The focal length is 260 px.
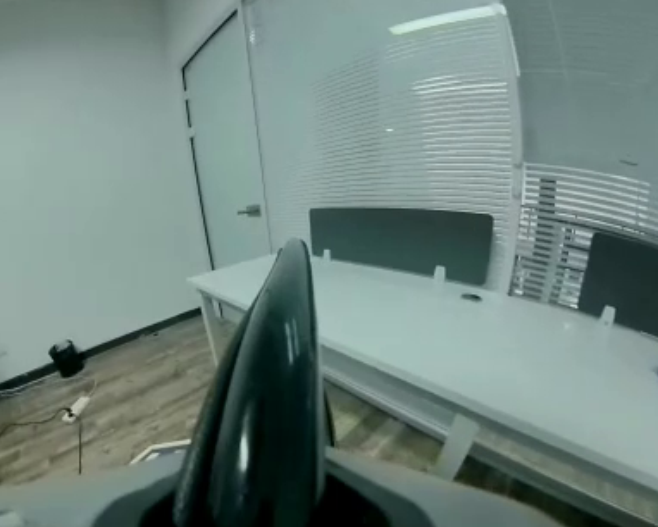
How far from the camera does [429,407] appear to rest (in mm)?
1091

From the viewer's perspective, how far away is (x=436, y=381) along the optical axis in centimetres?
42.1

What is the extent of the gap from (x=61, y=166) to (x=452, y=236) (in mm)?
2476

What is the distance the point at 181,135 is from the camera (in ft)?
6.43

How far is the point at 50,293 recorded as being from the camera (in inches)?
50.57

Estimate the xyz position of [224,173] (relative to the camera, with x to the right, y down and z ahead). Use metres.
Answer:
(-0.720, -0.677, 1.768)

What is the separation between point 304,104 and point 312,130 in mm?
144

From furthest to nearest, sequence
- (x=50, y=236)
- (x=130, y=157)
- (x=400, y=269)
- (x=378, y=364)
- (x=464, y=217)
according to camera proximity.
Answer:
(x=130, y=157) → (x=50, y=236) → (x=400, y=269) → (x=464, y=217) → (x=378, y=364)

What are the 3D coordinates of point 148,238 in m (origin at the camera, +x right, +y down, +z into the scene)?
(-1.473, -0.267, 1.857)

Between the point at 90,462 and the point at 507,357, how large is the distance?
1724 mm

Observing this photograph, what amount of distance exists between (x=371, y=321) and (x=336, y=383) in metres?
0.96

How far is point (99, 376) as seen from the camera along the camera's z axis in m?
1.33

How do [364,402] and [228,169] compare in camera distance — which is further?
[228,169]

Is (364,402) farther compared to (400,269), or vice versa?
(364,402)

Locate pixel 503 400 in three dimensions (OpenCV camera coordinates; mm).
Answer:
(301, 208, 367)

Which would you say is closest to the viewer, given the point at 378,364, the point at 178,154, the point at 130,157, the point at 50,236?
the point at 378,364

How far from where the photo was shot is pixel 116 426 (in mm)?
946

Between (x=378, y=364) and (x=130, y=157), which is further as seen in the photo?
(x=130, y=157)

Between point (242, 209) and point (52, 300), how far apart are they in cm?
167.5

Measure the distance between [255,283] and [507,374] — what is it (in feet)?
2.77

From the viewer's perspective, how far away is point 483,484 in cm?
79.3

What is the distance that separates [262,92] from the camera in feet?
4.45

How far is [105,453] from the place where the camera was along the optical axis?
0.76 metres
